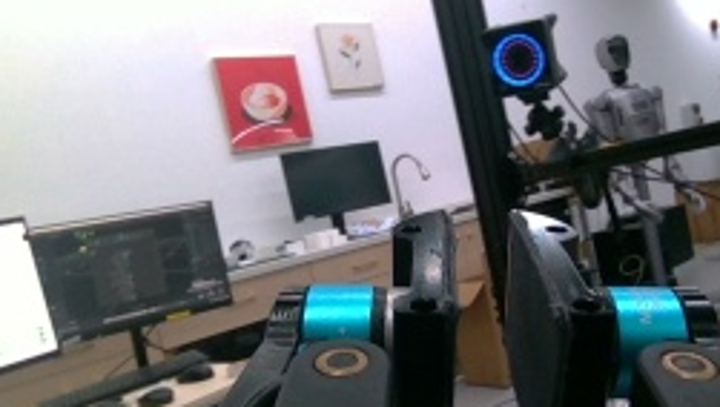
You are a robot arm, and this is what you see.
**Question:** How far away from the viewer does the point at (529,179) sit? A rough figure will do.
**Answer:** Close to 128 centimeters.

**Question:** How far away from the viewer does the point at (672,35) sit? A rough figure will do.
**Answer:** Close to 544 centimeters.

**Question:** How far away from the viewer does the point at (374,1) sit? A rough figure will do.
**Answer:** Close to 382 centimeters.

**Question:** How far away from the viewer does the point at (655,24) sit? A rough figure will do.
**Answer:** Close to 534 centimeters.

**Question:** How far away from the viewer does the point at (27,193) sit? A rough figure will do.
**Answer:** Close to 275 centimeters.

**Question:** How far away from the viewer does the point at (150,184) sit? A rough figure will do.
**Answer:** Close to 301 centimeters.

